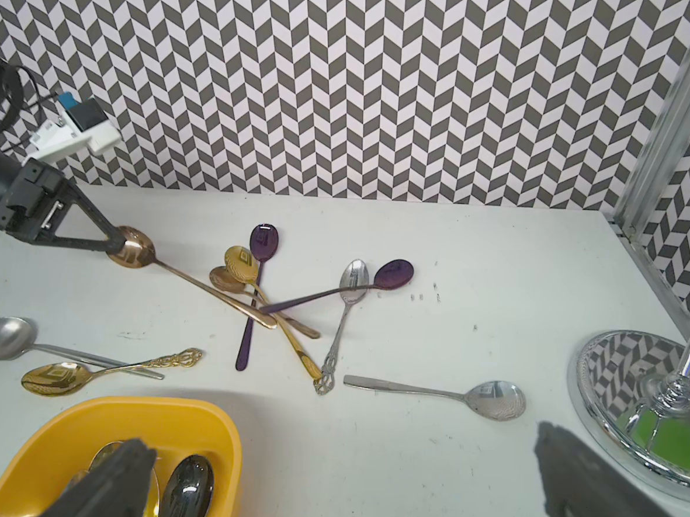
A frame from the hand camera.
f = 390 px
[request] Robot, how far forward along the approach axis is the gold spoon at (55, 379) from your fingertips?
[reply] 21.8 centimeters.
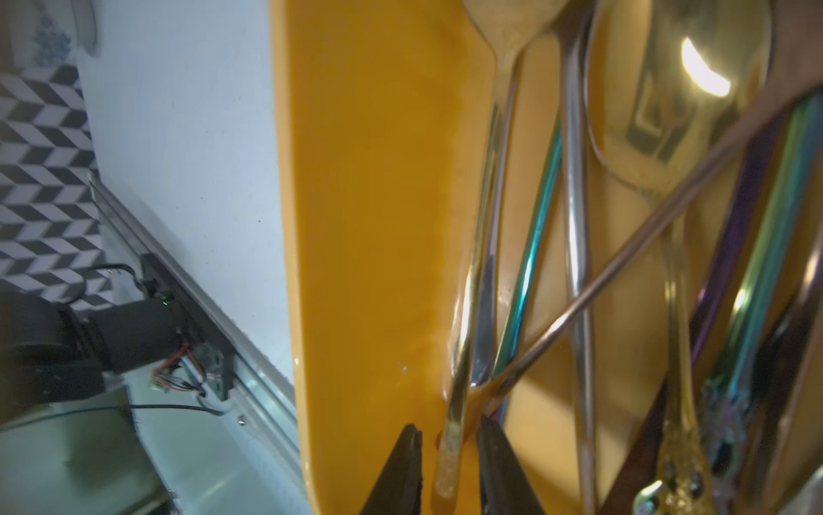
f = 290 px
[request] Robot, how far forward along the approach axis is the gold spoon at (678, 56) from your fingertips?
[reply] 2.1 centimeters.
